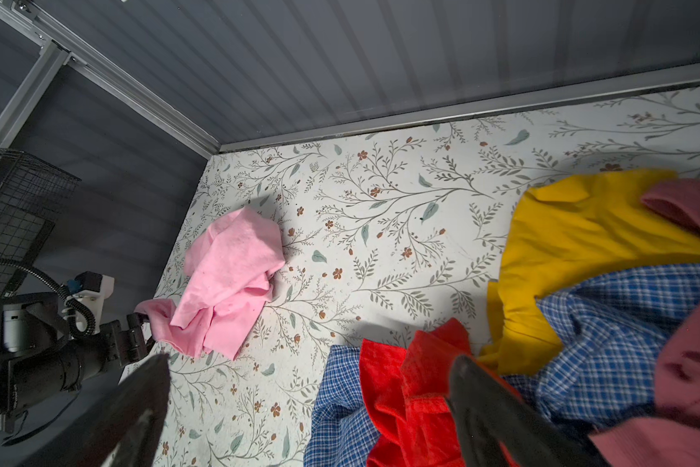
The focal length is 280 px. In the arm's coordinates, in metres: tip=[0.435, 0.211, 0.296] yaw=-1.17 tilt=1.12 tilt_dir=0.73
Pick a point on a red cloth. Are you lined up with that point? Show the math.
Red cloth: pixel (404, 378)
Where the gripper would land if it went straight down: (431, 383)
Error right in the picture ≈ -0.023 m
Error up in the picture ≈ 0.004 m
Picture right, in the arm's axes = (cos(yaw), sin(yaw)) = (cos(-1.17), sin(-1.17)) = (0.390, -0.921)
Picture up, in the arm's axes = (-sin(yaw), cos(yaw)) = (0.921, 0.390)
Move = error right × picture right + error up × picture up = -0.023 × (0.390, -0.921) + 0.004 × (0.921, 0.390) = (-0.005, 0.023) m
New position = tip + move = (0.435, 0.211) + (-0.005, 0.023) = (0.430, 0.234) m
Distance to move = √((-0.005)² + 0.023²) = 0.024 m
Lined up (within 0.02 m)? 0.024 ≥ 0.02, so no
